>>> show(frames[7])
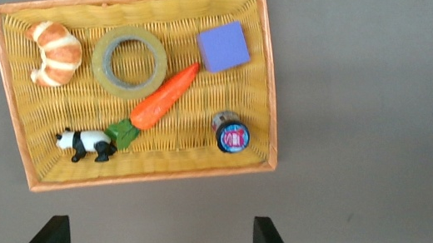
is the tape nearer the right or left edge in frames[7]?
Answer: left
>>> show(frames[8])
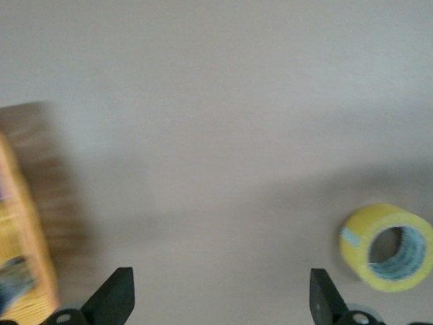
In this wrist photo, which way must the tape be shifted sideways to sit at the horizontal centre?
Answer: left
